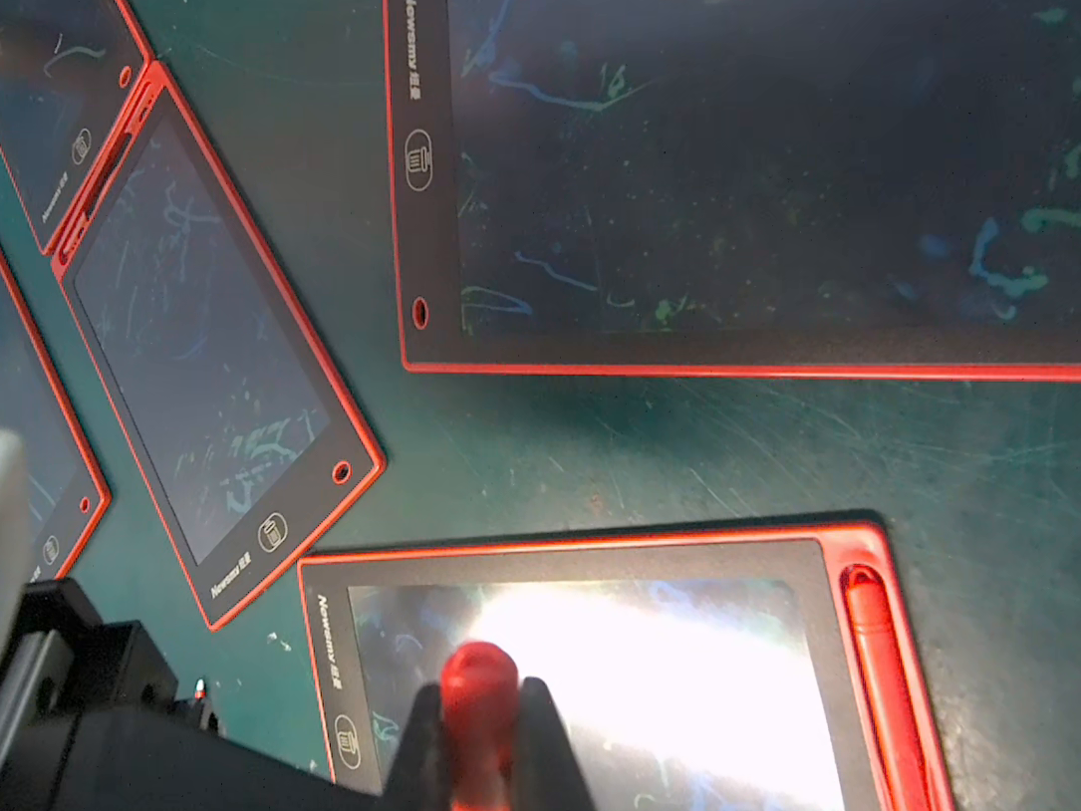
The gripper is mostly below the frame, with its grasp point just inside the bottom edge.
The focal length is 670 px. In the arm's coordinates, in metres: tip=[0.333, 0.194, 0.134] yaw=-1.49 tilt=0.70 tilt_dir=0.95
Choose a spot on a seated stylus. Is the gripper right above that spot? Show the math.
Seated stylus: at (894, 707)
Spot straight below the gripper: (500, 743)
Offset right in the picture: about 0.046 m
Offset up in the picture: about -0.037 m (as if seen from straight overhead; perspective puts the point's pixel above the landing spot)
Picture right, in the arm's axes = (cos(yaw), sin(yaw)) = (cos(-1.49), sin(-1.49)) = (0.081, -0.997)
Picture up, in the arm's axes = (-sin(yaw), cos(yaw)) = (0.997, 0.081)
Move = offset right * picture right + offset up * picture up = 0.046 * (0.081, -0.997) + (-0.037) * (0.997, 0.081) = (-0.033, -0.049) m
Goal = tip + move = (0.333, 0.194) + (-0.033, -0.049) = (0.300, 0.145) m
Distance to move = sqrt((-0.033)^2 + (-0.049)^2) = 0.059 m
Lined up (within 0.02 m)? 0.059 >= 0.02, so no
